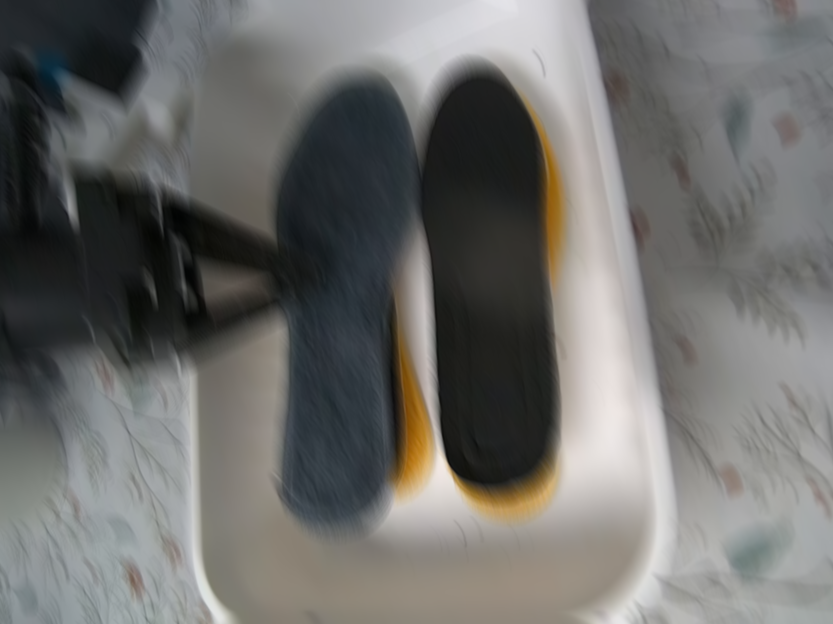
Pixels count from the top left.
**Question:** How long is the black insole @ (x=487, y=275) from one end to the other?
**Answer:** 23.0 cm.

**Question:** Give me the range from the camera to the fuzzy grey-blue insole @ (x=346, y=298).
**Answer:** 30.0 cm.

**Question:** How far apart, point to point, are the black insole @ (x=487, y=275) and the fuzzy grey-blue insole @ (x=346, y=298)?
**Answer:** 8.6 cm.

